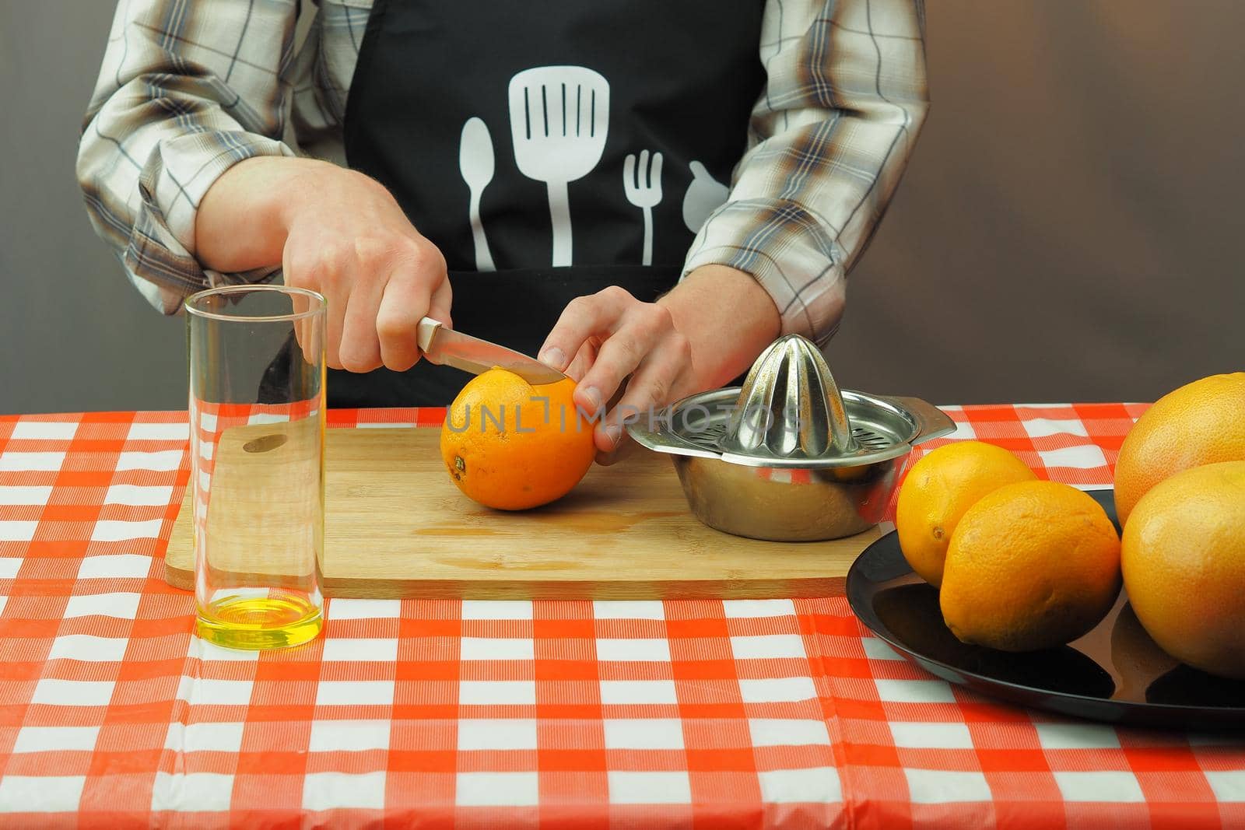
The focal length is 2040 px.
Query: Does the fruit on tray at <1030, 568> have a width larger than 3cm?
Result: Yep
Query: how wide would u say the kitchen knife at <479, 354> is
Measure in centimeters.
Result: 1.8
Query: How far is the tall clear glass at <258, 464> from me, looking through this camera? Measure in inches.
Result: 35.0
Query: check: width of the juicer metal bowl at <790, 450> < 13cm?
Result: Yep
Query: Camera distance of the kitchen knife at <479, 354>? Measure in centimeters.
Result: 105.7
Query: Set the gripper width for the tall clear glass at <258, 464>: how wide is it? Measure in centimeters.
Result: 5.8
